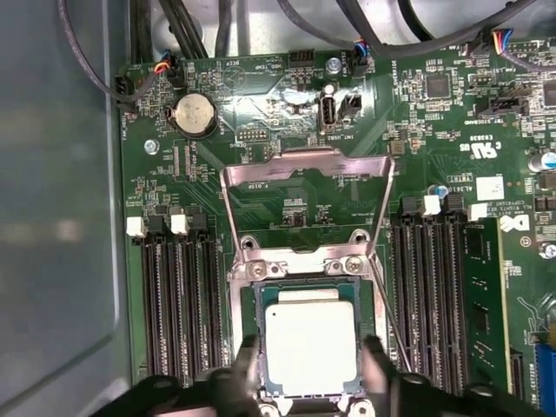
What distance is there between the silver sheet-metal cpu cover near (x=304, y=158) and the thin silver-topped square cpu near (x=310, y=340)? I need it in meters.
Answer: 0.092 m
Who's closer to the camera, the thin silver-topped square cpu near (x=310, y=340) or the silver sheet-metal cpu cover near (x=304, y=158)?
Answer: the silver sheet-metal cpu cover
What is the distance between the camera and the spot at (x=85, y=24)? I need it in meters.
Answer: 0.152 m
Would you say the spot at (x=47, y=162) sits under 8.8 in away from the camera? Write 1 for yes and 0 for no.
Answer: 1
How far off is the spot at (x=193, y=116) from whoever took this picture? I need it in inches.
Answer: 6.6 in
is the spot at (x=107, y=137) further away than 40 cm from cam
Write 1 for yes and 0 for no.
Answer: 0
